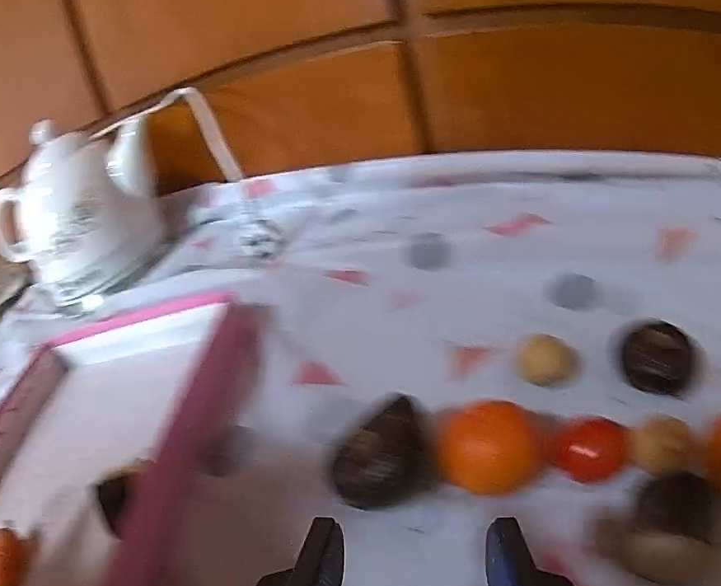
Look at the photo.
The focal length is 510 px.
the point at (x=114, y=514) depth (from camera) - 18.2 centimetres
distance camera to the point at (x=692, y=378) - 19.7 centimetres
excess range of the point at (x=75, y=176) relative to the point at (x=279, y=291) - 7.9 centimetres
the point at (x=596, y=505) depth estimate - 16.7 centimetres
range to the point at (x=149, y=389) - 30.0 centimetres
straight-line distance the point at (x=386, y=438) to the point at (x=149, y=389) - 18.3 centimetres
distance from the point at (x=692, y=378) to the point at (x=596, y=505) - 8.3 centimetres
